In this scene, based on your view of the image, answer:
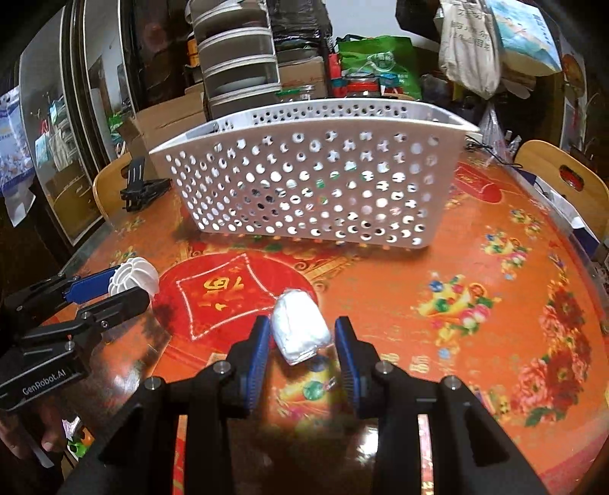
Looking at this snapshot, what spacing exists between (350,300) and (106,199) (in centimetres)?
69.3

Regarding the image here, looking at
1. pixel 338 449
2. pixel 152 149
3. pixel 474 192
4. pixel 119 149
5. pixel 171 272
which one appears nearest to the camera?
pixel 338 449

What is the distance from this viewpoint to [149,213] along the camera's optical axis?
14.59 inches

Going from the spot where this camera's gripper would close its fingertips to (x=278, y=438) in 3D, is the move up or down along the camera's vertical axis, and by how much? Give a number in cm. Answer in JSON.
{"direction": "down", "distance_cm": 7.0}

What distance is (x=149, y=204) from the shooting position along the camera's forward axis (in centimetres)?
41.0

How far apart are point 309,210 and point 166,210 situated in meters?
0.31

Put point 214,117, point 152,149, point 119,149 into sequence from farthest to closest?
point 119,149
point 214,117
point 152,149

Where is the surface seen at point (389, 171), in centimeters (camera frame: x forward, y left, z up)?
(14.7, -6.1, 6.3)

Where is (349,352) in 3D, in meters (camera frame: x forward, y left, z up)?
(0.089, -0.019, -0.037)

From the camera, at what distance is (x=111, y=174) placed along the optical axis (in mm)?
497

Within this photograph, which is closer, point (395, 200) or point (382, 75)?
point (395, 200)

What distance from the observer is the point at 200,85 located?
0.85 metres

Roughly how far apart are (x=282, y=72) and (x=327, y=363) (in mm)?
1120

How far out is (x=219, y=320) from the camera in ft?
0.60

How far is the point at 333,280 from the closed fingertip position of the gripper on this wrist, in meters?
0.08

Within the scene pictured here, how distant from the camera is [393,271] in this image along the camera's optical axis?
195 millimetres

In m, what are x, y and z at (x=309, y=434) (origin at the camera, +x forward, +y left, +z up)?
(0.111, -0.004, -0.102)

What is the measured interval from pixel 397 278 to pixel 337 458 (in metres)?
0.15

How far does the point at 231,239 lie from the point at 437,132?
9.13 inches

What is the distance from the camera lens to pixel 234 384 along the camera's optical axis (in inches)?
2.78

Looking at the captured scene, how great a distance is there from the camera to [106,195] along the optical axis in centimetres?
47.2

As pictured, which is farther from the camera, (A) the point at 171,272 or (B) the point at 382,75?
(B) the point at 382,75

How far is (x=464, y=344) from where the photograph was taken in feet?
0.43

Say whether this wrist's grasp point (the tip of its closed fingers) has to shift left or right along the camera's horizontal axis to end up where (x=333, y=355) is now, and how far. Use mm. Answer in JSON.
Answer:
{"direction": "right", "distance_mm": 20}

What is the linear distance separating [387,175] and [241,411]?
161 millimetres

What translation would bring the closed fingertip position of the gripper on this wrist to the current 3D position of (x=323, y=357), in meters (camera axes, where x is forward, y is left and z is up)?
(0.019, -0.013, -0.028)

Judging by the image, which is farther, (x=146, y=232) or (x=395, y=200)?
(x=146, y=232)
